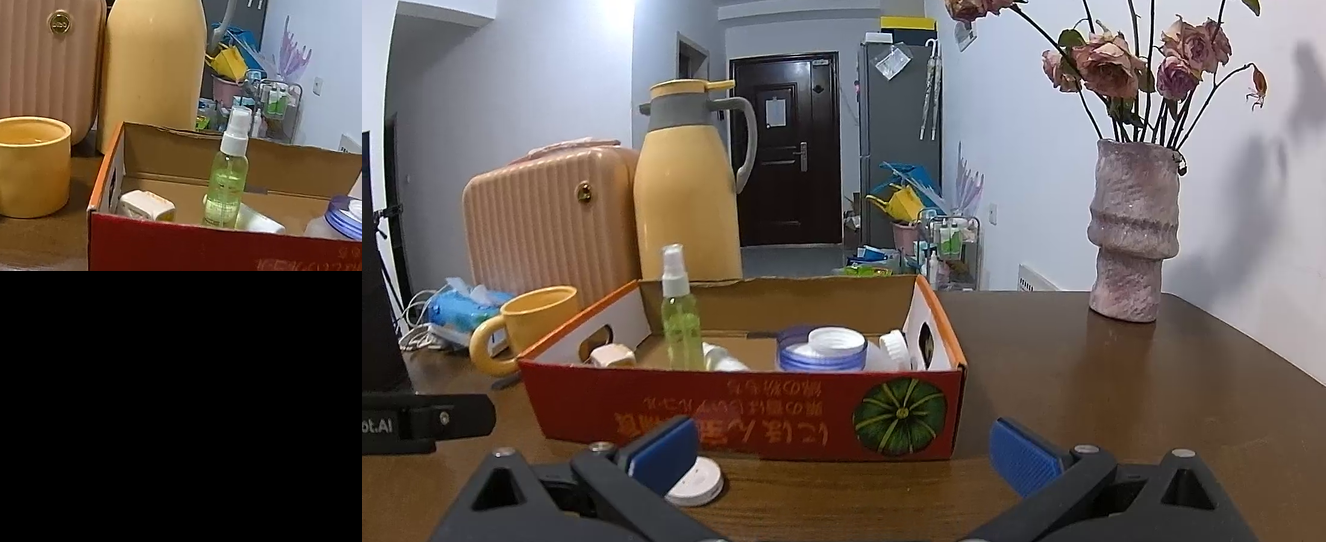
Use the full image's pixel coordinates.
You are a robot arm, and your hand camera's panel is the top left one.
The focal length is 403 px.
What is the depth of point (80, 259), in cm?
33.5
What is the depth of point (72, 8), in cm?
44.8
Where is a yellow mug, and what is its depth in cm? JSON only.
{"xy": [18, 173], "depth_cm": 35.9}
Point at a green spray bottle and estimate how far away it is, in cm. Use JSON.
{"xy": [229, 175], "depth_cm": 34.7}
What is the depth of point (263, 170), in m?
0.490
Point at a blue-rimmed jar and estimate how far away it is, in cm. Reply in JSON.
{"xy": [360, 219], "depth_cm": 32.4}
